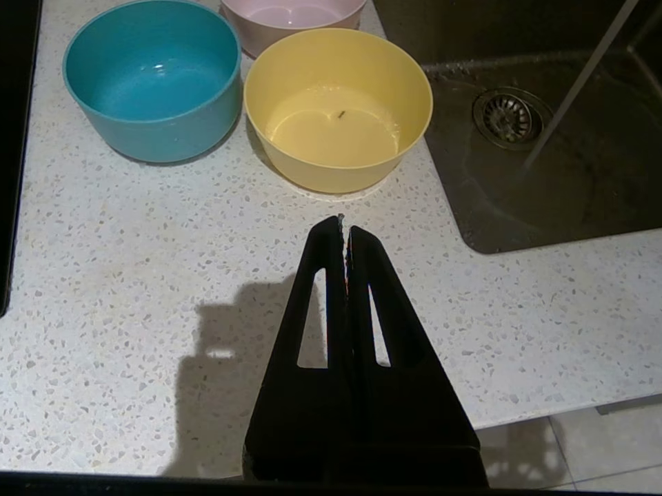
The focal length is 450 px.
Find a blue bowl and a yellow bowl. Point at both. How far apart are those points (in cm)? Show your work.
Blue bowl: pixel (152, 56), depth ≈ 33.9 cm
Yellow bowl: pixel (336, 90), depth ≈ 34.4 cm
Offset in the image plane ≈ 14.2 cm
Depth offset = 34.4 - 33.9 = 0.5 cm
Straight-line distance = √(offset in the image plane² + depth offset²) = √(14.2² + 0.5²) = 14.2 cm
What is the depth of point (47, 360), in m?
0.260
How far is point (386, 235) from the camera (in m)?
0.304
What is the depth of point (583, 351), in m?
0.268
